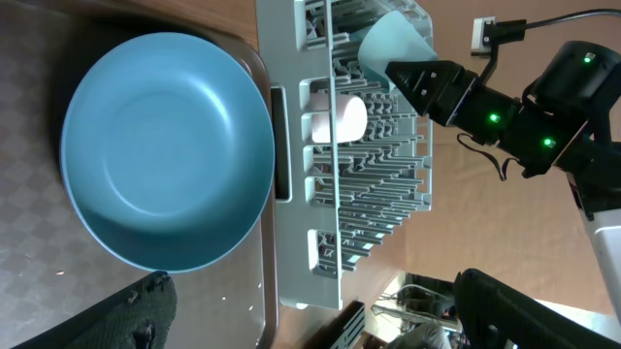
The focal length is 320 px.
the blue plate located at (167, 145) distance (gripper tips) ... 25.5 centimeters
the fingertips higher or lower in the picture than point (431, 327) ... higher
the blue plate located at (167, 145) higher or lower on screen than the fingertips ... higher
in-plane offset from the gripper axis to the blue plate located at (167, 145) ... 13.9 centimeters left; 3.5 centimeters down
